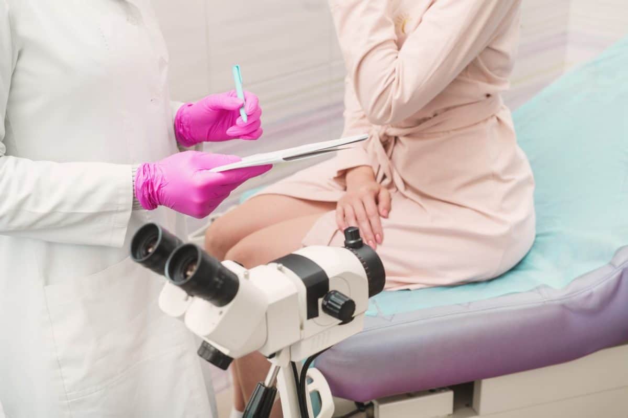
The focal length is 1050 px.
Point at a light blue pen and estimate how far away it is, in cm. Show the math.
Pixel: (239, 90)
Opposite edges: (235, 65), (245, 122)
Span in pixels = √((245 - 235)² + (122 - 65)²) = 58 px
Real span ≈ 9.3 cm
Depth = focal length × real span / span in pixels = 1050 × 9.3 / 58 = 168.4 cm
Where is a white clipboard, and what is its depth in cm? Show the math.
Pixel: (292, 154)
Opposite edges: (209, 170), (367, 138)
Span in pixels = √((367 - 209)² + (170 - 138)²) = 161 px
Real span ≈ 21.6 cm
Depth = focal length × real span / span in pixels = 1050 × 21.6 / 161 = 140.9 cm
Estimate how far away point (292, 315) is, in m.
1.32
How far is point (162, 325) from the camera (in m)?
1.68
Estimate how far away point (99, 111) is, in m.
1.55
